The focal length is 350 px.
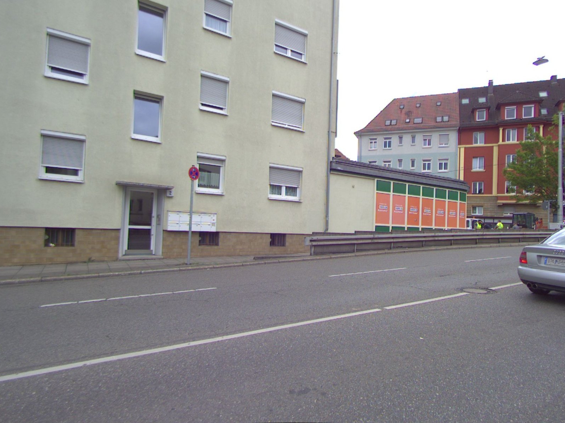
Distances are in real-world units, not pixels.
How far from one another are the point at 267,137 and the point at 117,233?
6.53 metres

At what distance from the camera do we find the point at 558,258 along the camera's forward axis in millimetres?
5729

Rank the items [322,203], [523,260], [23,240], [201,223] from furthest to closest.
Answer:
[322,203] > [201,223] > [23,240] > [523,260]

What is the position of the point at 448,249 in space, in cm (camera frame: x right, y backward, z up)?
(725, -1488, -160)

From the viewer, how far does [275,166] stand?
570 inches

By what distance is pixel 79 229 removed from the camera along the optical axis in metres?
10.9

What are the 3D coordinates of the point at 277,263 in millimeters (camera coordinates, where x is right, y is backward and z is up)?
(-151, -10966, -1584)

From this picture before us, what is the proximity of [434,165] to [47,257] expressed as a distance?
4813cm

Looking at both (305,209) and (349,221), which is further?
(349,221)

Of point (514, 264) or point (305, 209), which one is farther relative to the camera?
point (305, 209)

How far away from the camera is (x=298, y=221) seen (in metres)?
14.9

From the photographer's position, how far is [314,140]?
1535 centimetres

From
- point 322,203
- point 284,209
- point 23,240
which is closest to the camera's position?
point 23,240

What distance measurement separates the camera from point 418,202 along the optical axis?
18.9m

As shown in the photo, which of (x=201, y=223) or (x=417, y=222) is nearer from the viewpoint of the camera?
(x=201, y=223)

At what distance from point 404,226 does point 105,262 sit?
1402 centimetres

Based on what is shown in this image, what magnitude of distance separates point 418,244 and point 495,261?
5032mm

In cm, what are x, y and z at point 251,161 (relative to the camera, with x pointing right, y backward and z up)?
(-120, -1380, 190)

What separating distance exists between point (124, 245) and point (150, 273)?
3388mm

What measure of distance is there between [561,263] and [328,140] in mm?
11098

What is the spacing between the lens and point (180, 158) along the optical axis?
12.4 m

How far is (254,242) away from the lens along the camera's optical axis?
45.4ft

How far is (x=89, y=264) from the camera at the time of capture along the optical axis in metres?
10.1
